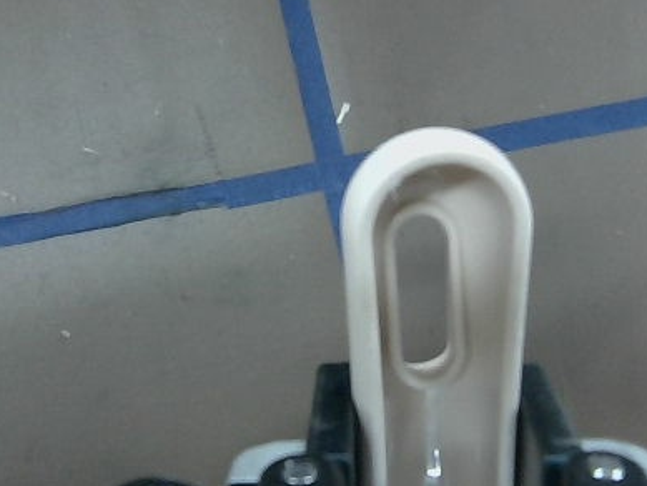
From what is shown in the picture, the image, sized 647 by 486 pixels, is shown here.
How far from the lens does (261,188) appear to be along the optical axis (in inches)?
10.27

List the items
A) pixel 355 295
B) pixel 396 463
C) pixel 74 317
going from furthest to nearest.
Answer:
1. pixel 74 317
2. pixel 396 463
3. pixel 355 295

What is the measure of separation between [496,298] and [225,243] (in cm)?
13.5

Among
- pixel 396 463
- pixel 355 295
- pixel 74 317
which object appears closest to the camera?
pixel 355 295

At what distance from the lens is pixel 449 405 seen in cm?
16.0

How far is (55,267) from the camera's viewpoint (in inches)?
10.11

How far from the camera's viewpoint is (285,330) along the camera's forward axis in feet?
0.86

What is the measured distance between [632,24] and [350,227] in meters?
0.19

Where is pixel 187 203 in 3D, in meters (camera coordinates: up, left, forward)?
(0.013, 0.045, 0.259)

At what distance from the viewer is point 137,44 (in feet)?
0.85

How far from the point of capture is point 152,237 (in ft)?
0.85

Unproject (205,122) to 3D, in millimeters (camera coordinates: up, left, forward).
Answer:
(40, 39, 260)

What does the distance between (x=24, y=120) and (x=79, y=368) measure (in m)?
0.08

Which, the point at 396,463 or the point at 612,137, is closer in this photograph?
the point at 396,463

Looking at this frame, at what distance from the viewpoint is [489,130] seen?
26.6 centimetres

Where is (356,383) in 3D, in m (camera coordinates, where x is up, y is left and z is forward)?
(-0.025, -0.006, 0.140)

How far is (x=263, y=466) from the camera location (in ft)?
0.39

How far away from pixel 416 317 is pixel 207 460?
83 millimetres

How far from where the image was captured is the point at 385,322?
0.485 feet

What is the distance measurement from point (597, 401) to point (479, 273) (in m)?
0.15

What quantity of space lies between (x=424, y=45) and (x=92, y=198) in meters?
0.12

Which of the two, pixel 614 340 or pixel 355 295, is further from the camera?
pixel 614 340

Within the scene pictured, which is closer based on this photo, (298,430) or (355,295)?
(355,295)
